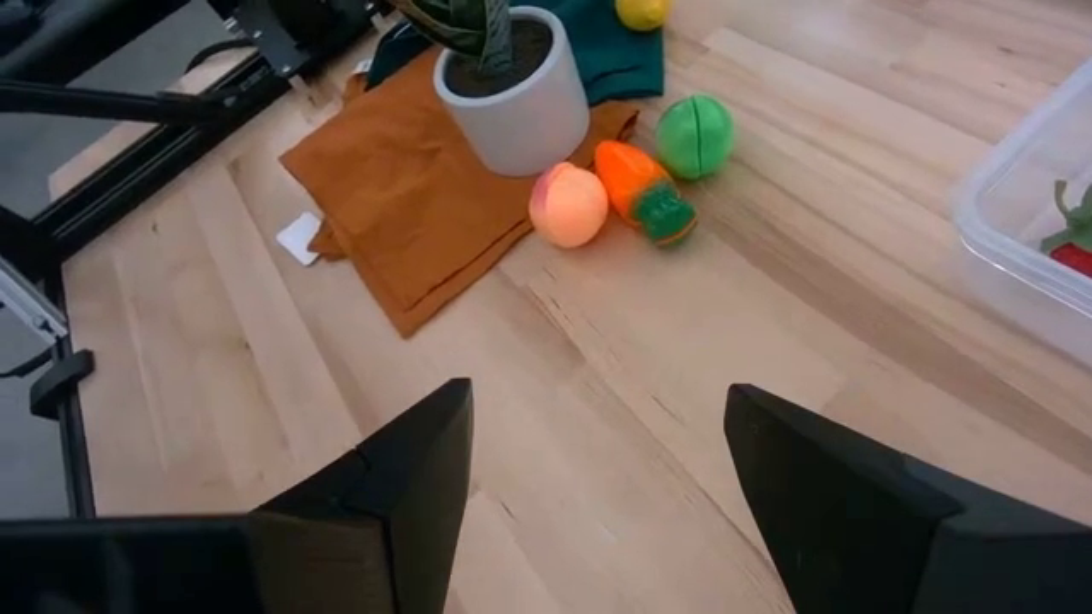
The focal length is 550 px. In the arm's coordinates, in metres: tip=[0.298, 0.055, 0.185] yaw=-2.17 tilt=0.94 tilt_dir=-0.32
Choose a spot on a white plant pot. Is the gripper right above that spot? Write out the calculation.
White plant pot: pixel (524, 125)
Where the gripper would land: (705, 540)
Offset right in the image ≈ -0.074 m
Offset up in the image ≈ 0.257 m
Image right, in the arm's axes = (cos(yaw), sin(yaw)) = (cos(-2.17), sin(-2.17)) = (-0.564, -0.826)
Image up, in the arm's axes = (-sin(yaw), cos(yaw)) = (0.826, -0.564)
Move = offset right * image right + offset up * image up = -0.074 * (-0.564, -0.826) + 0.257 * (0.826, -0.564) = (0.254, -0.084) m
New position = tip + move = (0.298, 0.055) + (0.254, -0.084) = (0.552, -0.029) m
Distance to move = sqrt(0.254^2 + (-0.084)^2) = 0.268 m
Lined up (within 0.02 m)? 0.268 >= 0.02, so no
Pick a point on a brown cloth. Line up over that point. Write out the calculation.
Brown cloth: pixel (427, 215)
Where the gripper would land: (705, 540)
Offset right in the image ≈ -0.169 m
Offset up in the image ≈ 0.237 m
Image right, in the arm's axes = (cos(yaw), sin(yaw)) = (cos(-2.17), sin(-2.17)) = (-0.564, -0.826)
Image up, in the arm's axes = (-sin(yaw), cos(yaw)) = (0.826, -0.564)
Move = offset right * image right + offset up * image up = -0.169 * (-0.564, -0.826) + 0.237 * (0.826, -0.564) = (0.291, 0.006) m
New position = tip + move = (0.298, 0.055) + (0.291, 0.006) = (0.589, 0.061) m
Distance to move = sqrt(0.291^2 + 0.006^2) = 0.291 m
Lined up before the move (within 0.02 m)? 0.291 >= 0.02, so no
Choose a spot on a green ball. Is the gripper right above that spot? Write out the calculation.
Green ball: pixel (695, 128)
Where the gripper would land: (705, 540)
Offset right in the image ≈ 0.033 m
Offset up in the image ≈ 0.223 m
Image right, in the arm's axes = (cos(yaw), sin(yaw)) = (cos(-2.17), sin(-2.17)) = (-0.564, -0.826)
Image up, in the arm's axes = (-sin(yaw), cos(yaw)) = (0.826, -0.564)
Move = offset right * image right + offset up * image up = 0.033 * (-0.564, -0.826) + 0.223 * (0.826, -0.564) = (0.166, -0.153) m
New position = tip + move = (0.298, 0.055) + (0.166, -0.153) = (0.464, -0.098) m
Distance to move = sqrt(0.166^2 + (-0.153)^2) = 0.226 m
Lined up (within 0.02 m)? 0.226 >= 0.02, so no
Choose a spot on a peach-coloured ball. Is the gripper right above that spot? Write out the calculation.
Peach-coloured ball: pixel (570, 205)
Where the gripper would land: (705, 540)
Offset right in the image ≈ -0.048 m
Offset up in the image ≈ 0.187 m
Image right, in the arm's axes = (cos(yaw), sin(yaw)) = (cos(-2.17), sin(-2.17)) = (-0.564, -0.826)
Image up, in the arm's axes = (-sin(yaw), cos(yaw)) = (0.826, -0.564)
Move = offset right * image right + offset up * image up = -0.048 * (-0.564, -0.826) + 0.187 * (0.826, -0.564) = (0.182, -0.066) m
New position = tip + move = (0.298, 0.055) + (0.182, -0.066) = (0.480, -0.011) m
Distance to move = sqrt(0.182^2 + (-0.066)^2) = 0.194 m
Lined up (within 0.02 m)? 0.194 >= 0.02, so no
